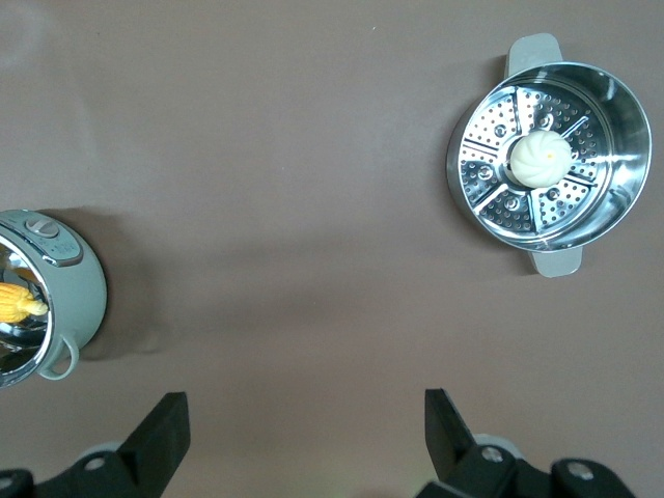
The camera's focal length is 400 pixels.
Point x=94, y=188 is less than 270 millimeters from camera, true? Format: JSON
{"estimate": false}
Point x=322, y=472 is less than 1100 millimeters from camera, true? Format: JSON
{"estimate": true}
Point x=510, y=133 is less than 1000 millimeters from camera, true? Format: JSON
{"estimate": true}
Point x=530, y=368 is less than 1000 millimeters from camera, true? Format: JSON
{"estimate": true}
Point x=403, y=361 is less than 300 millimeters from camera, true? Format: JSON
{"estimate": false}
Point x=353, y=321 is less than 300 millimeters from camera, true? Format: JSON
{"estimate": false}
